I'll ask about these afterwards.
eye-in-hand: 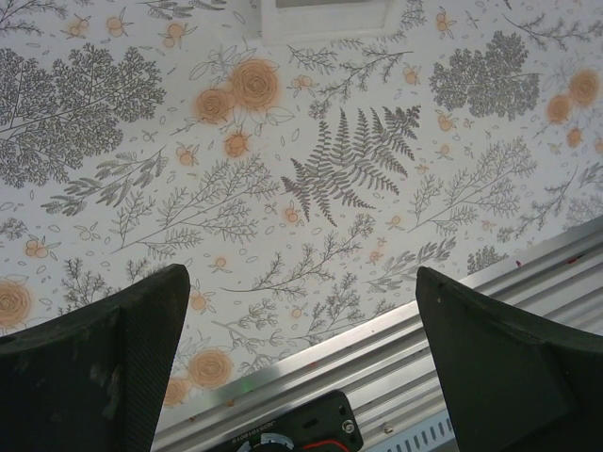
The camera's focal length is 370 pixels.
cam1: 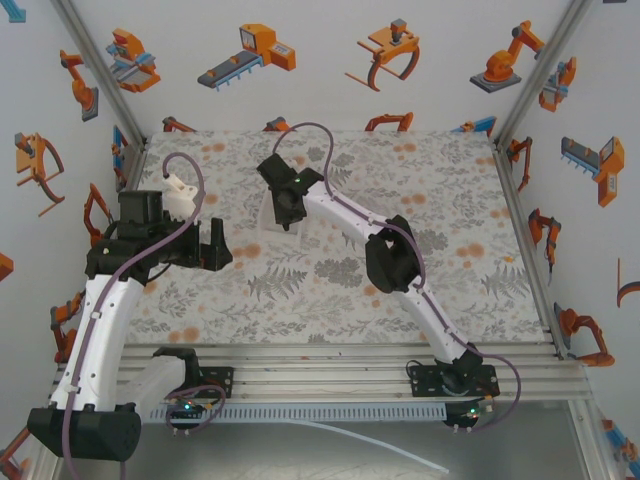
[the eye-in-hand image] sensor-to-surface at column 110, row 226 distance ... 32 cm
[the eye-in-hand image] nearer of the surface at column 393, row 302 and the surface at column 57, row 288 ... the surface at column 57, row 288
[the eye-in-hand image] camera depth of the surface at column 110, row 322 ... 9 cm
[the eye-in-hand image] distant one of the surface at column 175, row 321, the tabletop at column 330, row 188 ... the tabletop at column 330, row 188
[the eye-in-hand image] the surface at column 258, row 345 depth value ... 36 cm
